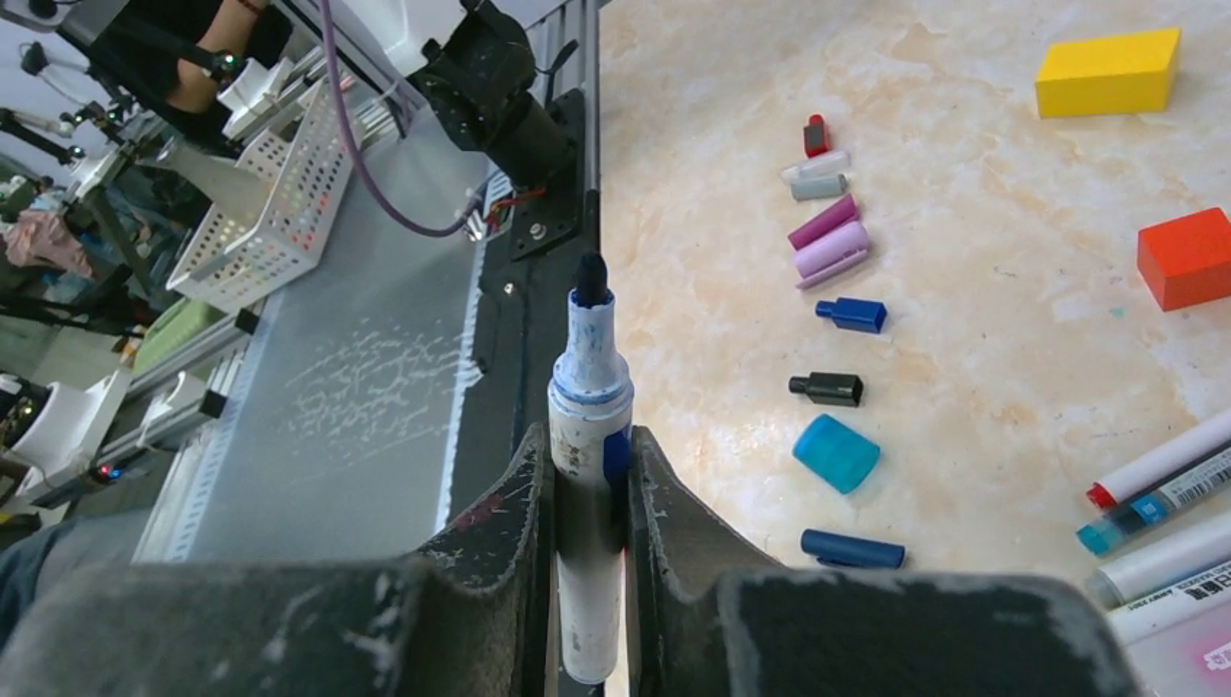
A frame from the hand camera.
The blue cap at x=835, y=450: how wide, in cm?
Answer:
The blue cap at x=835, y=450: about 3.3 centimetres.
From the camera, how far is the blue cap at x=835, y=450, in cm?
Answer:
It's 28.4 centimetres away.
